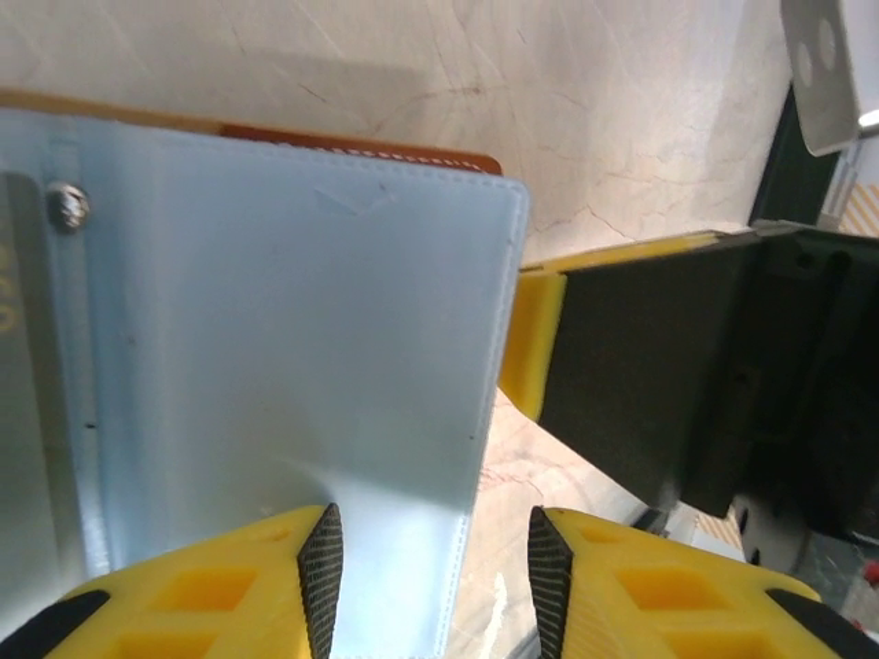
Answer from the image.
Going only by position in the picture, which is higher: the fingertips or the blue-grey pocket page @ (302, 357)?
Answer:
The blue-grey pocket page @ (302, 357) is higher in the picture.
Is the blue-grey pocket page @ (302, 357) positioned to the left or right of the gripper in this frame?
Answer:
The blue-grey pocket page @ (302, 357)? left.
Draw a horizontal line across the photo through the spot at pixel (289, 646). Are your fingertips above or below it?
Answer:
In the photo, the fingertips are above the spot at pixel (289, 646).
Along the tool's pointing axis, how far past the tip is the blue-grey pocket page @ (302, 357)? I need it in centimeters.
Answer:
0.6 centimeters or so.
